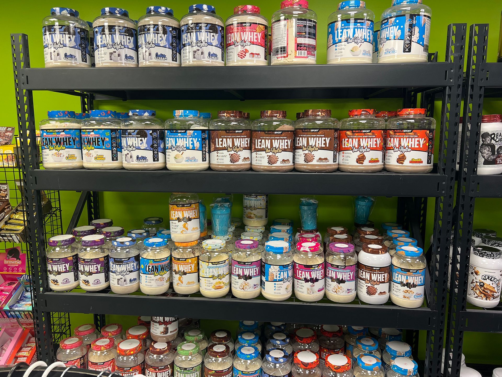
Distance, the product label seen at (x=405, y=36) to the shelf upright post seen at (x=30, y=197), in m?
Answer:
~1.697 m.
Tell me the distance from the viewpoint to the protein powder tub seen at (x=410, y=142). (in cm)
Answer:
~167.0 cm.
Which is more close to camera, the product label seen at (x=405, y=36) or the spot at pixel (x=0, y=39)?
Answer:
The product label seen at (x=405, y=36).
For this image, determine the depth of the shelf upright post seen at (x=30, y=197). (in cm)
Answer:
~182.8 cm.
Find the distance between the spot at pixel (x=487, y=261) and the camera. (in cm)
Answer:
~176.3 cm.
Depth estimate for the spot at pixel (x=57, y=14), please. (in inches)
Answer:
~69.4 in.
